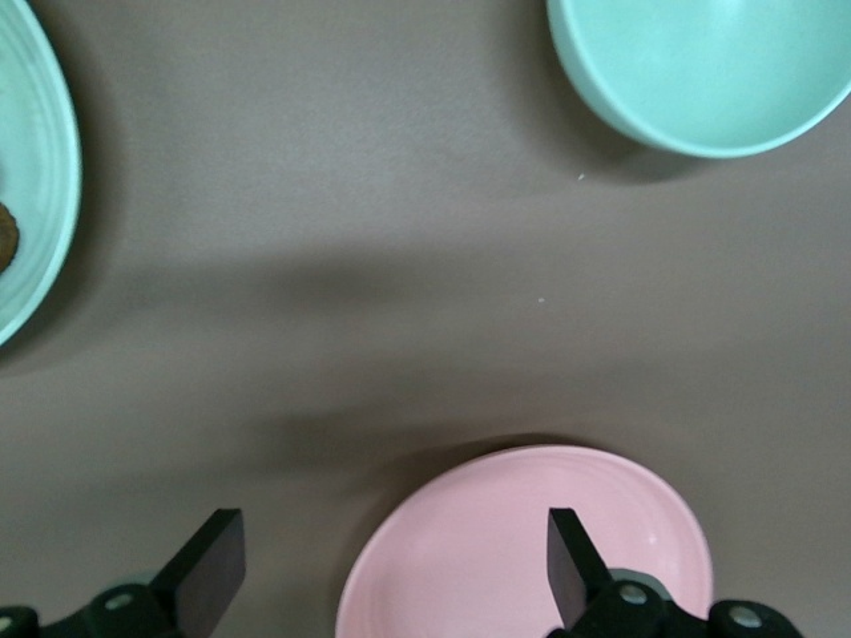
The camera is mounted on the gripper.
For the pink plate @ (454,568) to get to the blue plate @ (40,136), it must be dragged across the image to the left.
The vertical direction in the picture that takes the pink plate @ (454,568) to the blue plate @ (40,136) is up.
